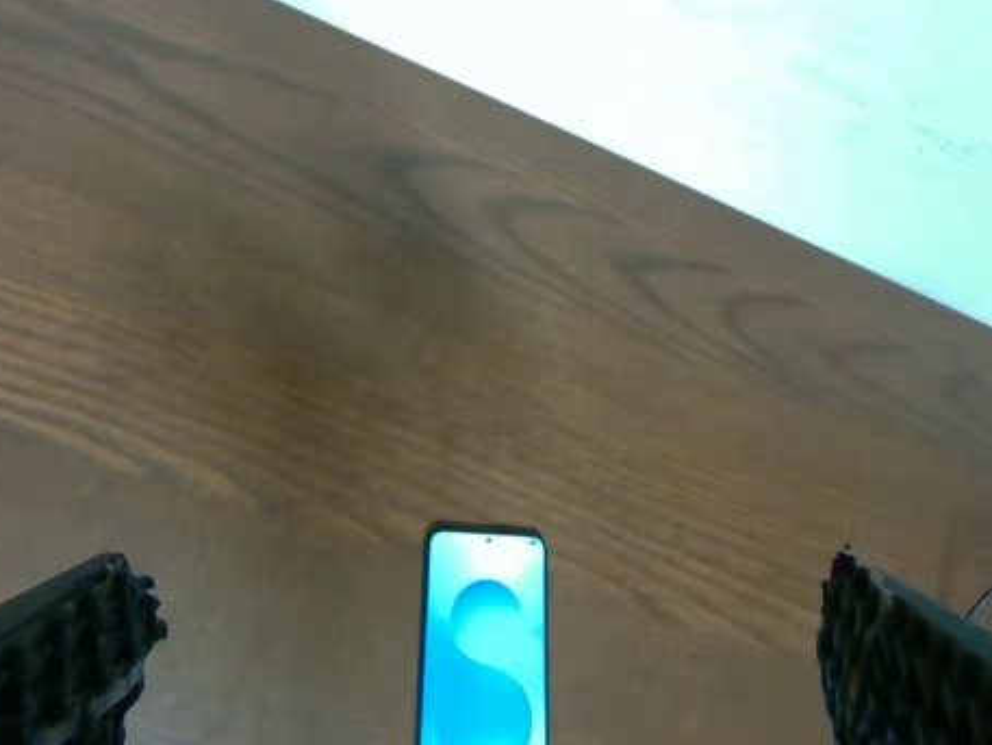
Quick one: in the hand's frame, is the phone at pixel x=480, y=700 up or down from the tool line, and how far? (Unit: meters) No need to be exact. down: 0.27 meters
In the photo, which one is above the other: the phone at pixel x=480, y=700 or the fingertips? the fingertips
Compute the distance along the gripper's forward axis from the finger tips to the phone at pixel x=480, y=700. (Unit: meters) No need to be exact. 0.19 meters
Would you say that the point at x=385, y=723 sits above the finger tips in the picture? no
